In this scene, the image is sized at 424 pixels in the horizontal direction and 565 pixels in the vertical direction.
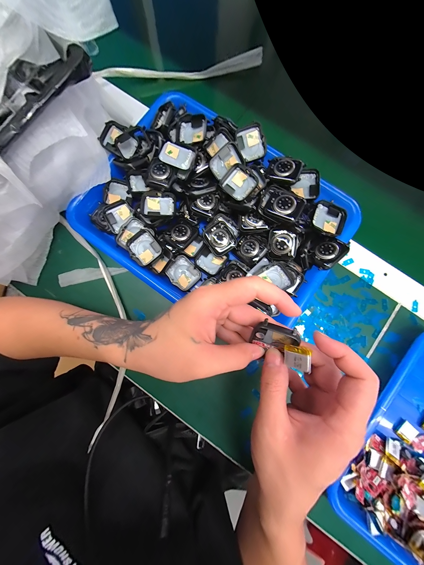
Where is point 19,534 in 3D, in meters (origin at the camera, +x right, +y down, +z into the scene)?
(-0.160, 0.210, 0.150)

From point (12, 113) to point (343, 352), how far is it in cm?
34.4

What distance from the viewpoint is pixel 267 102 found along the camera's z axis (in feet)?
6.190

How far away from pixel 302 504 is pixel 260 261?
211 millimetres

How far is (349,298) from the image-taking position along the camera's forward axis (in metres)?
0.254

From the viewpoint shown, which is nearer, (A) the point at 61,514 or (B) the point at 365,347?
(A) the point at 61,514

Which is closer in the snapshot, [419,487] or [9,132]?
[9,132]

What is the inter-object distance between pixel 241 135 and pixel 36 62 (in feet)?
0.686

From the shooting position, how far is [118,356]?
14.9cm

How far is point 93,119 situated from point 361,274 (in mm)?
419

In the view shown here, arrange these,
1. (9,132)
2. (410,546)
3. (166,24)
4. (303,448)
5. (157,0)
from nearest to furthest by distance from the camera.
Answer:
1. (303,448)
2. (9,132)
3. (410,546)
4. (157,0)
5. (166,24)

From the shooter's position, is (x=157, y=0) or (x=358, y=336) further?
(x=157, y=0)

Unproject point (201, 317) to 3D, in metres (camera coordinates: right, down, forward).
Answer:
(-0.008, 0.027, 0.137)

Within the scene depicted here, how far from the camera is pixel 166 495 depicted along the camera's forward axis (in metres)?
0.210

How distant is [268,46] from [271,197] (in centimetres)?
232.7

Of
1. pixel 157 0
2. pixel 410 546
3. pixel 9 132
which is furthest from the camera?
pixel 157 0

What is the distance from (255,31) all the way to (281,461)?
2.554m

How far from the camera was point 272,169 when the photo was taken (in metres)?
0.237

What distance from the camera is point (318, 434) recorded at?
0.126 meters

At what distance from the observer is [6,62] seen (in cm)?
14.3

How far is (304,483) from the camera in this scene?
124 mm

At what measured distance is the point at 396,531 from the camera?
0.201 metres

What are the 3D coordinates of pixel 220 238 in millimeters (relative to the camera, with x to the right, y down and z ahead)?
(11, -59, 239)
